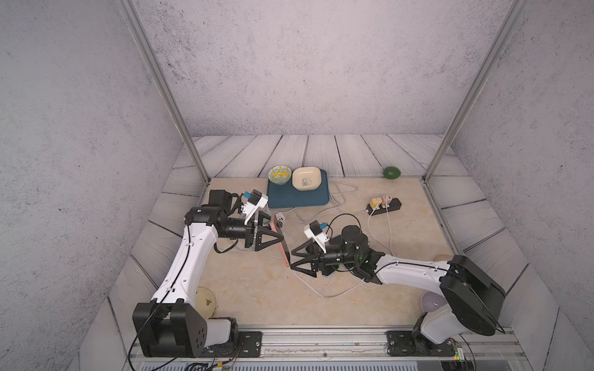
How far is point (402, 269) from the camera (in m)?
0.557
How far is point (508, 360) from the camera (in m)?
0.719
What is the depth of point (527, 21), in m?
0.708
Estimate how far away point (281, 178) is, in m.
1.206
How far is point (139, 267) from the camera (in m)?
0.773
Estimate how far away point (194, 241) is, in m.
0.495
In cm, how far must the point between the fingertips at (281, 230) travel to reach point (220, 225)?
17.6
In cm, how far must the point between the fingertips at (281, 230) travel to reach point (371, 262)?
26.3
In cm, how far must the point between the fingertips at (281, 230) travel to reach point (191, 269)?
26.9
